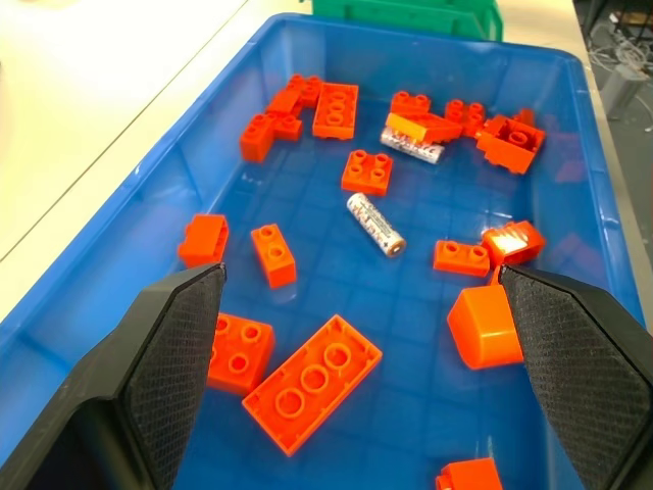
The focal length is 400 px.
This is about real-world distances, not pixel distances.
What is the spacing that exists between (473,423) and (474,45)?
0.259m

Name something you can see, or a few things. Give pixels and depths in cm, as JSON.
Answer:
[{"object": "brick", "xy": [439, 128], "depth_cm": 28.1}]

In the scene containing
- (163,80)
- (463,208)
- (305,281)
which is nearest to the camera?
(305,281)

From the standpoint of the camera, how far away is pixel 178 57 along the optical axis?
394 mm

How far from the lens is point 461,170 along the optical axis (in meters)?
0.288

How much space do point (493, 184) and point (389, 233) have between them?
0.322 feet

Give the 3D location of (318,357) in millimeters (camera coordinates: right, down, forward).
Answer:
(-3, 52, 188)

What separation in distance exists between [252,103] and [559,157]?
20.9cm

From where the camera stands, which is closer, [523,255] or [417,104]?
[523,255]

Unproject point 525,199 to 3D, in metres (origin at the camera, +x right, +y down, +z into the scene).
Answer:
(0.135, -0.032, 0.270)

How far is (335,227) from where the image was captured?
0.256m

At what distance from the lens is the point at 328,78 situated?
0.340m

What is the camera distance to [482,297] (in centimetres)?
18.7

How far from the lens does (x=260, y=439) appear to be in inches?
6.99

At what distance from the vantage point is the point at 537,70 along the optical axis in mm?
295

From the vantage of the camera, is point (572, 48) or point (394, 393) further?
point (572, 48)

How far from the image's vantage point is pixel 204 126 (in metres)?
0.239

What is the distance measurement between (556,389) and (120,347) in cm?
7.9
